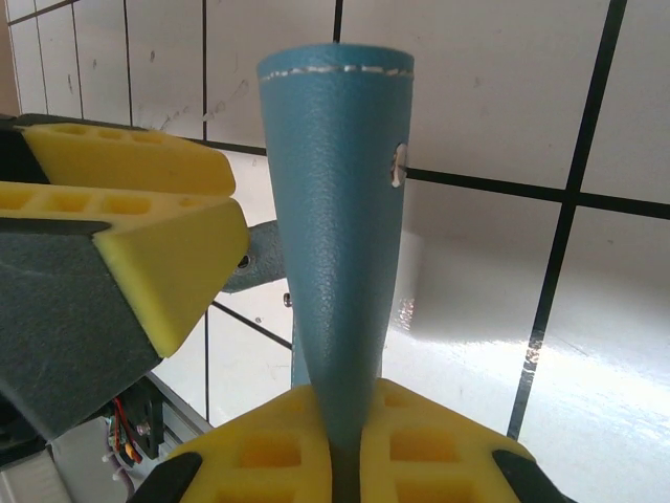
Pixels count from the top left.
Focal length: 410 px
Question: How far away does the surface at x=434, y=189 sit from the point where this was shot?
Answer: 152 mm

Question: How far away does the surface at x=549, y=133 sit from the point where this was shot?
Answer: 124 mm

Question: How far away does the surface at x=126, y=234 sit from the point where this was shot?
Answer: 81 mm

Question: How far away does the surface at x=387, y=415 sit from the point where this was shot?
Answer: 74 mm

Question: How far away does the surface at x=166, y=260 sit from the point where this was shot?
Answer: 90 mm

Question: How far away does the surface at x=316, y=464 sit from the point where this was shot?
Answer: 60 mm

